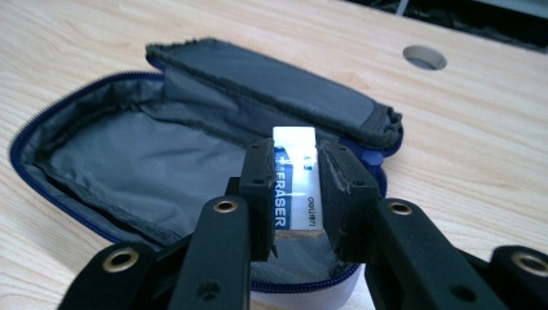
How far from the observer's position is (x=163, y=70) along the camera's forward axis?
228mm

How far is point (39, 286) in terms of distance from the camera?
160 mm

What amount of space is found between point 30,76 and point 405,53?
0.40 m

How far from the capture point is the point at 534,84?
30.4 centimetres

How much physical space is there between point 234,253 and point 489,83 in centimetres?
35.8

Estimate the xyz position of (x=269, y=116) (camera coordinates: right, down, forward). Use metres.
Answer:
(-0.003, -0.027, 0.200)

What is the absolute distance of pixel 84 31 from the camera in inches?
12.59

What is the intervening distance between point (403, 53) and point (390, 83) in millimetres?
73

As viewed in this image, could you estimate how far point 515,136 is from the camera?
0.25 m

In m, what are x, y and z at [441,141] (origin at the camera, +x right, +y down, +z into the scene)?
(0.147, -0.012, 0.245)

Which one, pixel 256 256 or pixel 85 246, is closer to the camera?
pixel 256 256

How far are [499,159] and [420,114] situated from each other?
7.3 centimetres

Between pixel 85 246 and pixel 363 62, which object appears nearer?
pixel 85 246

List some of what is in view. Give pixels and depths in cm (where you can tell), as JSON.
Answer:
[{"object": "eraser", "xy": [295, 185]}, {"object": "open pencil case", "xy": [131, 160], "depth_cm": 20.0}]

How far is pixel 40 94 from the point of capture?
25.4 cm

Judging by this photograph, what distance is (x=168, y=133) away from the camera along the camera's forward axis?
22.3 centimetres

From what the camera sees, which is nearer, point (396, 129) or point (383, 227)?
point (383, 227)

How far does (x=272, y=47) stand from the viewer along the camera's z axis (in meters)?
0.32
